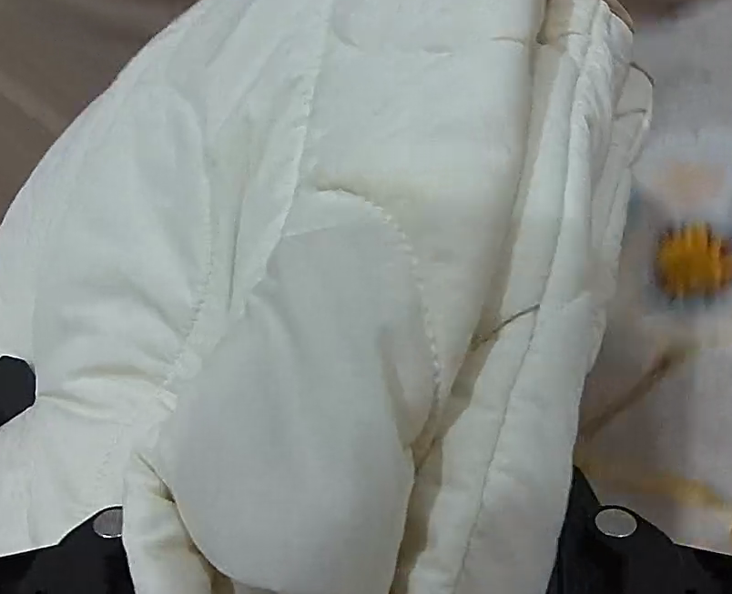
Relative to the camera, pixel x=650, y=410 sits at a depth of 24.1 cm.
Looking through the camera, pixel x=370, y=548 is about 6.6 cm away.
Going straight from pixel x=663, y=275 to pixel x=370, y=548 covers 27.1 cm.
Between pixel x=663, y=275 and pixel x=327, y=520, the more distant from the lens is pixel x=663, y=275.
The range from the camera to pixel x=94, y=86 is 54.4 cm.
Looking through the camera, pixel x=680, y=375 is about 24.3 cm away.
